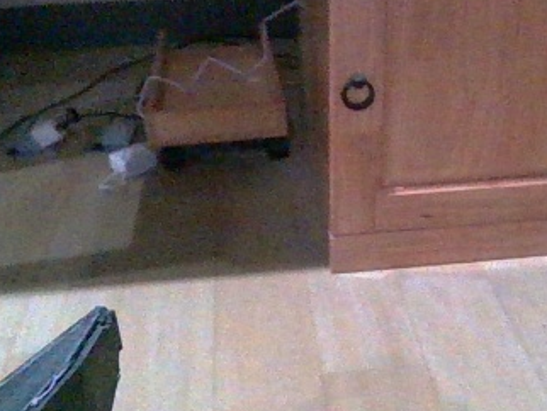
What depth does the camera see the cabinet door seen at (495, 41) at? It's roughly 819 mm from the lens.
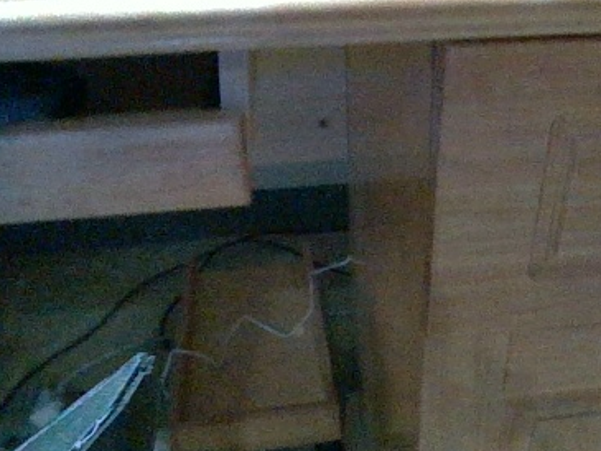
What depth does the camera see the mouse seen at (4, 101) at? It's roughly 332 mm from the lens.
